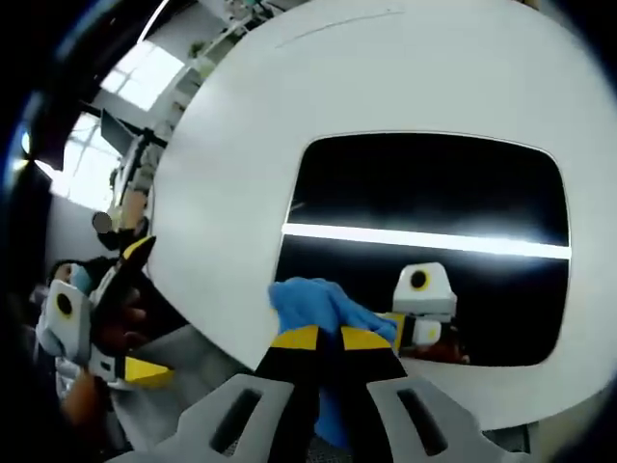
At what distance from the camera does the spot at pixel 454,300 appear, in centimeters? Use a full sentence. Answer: The distance from the camera to the spot at pixel 454,300 is 10.0 centimeters.
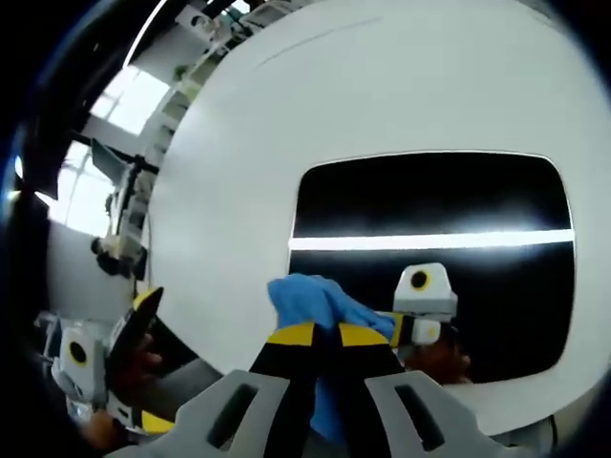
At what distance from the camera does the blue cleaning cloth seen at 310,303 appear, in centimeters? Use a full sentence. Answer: The distance from the camera to the blue cleaning cloth seen at 310,303 is 11.4 centimeters.
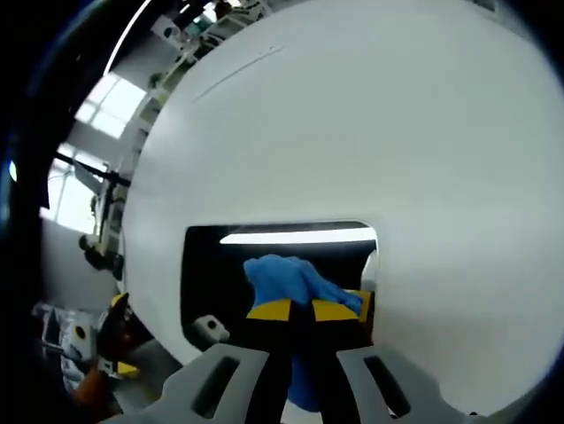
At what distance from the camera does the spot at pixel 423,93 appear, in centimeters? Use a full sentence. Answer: The distance from the camera to the spot at pixel 423,93 is 12.0 centimeters.
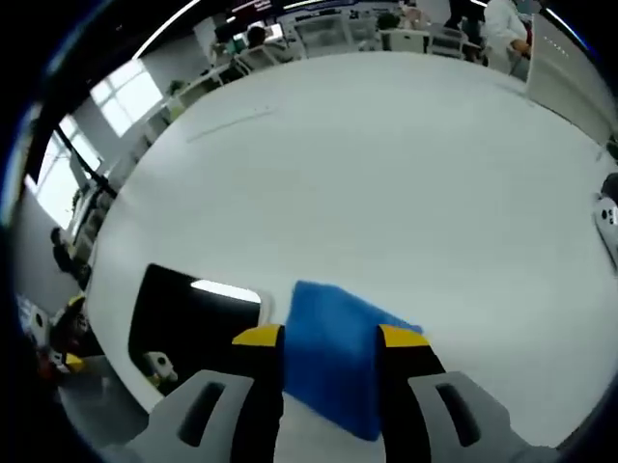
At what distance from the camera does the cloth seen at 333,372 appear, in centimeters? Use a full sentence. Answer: The distance from the camera to the cloth seen at 333,372 is 11.7 centimeters.
